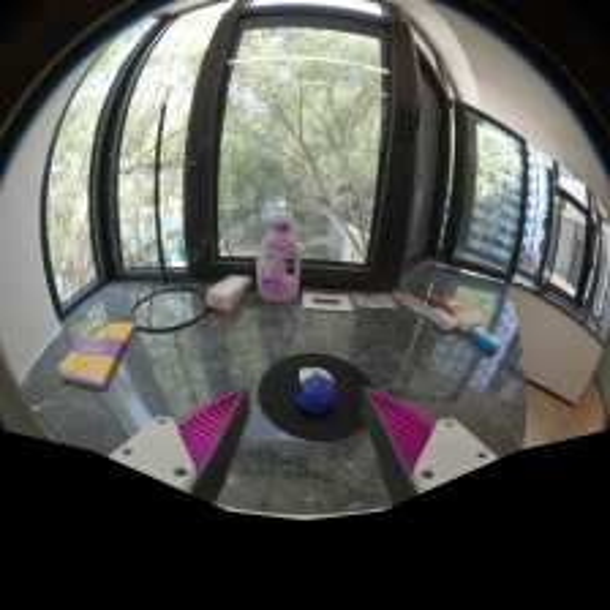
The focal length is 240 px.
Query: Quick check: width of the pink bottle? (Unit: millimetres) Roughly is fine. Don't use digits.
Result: One hundred nine millimetres.
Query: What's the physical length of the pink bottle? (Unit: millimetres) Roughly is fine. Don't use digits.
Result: Two hundred sixty-one millimetres.
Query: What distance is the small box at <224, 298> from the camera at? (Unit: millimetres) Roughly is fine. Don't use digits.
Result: Six hundred twenty-four millimetres.
